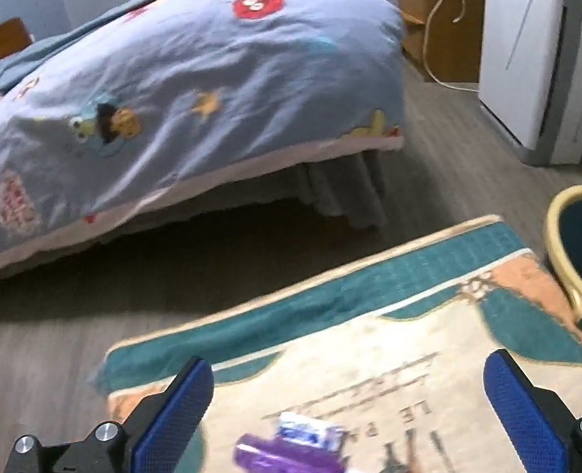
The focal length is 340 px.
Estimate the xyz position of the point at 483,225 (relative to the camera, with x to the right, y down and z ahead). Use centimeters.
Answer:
(23.1, -1.6, 36.7)

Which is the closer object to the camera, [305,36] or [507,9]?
[305,36]

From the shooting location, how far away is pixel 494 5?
71.8 cm

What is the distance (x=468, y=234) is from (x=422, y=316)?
0.417 feet

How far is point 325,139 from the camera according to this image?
0.437m

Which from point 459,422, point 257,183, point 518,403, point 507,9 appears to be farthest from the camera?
point 507,9

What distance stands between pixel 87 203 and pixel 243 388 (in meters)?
0.475

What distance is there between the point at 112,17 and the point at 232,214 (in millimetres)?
598

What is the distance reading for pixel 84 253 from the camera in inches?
35.01

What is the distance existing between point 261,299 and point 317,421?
0.143m

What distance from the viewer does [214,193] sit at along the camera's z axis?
1.913 ft

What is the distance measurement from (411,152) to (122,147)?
739 millimetres

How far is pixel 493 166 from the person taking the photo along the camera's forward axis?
31.77 inches

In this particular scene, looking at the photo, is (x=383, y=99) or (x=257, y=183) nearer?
(x=383, y=99)

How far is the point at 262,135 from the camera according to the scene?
45.2 cm

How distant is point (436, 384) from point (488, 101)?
1.042 meters

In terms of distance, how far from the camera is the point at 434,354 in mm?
281

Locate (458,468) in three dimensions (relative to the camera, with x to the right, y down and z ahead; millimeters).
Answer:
(129, 189, 205)

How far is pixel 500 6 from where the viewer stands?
687mm

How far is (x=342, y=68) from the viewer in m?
0.390

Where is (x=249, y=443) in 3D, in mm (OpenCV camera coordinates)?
(-40, 166, 241)

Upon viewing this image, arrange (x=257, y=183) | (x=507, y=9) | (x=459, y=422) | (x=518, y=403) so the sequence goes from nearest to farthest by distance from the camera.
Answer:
1. (x=518, y=403)
2. (x=459, y=422)
3. (x=257, y=183)
4. (x=507, y=9)
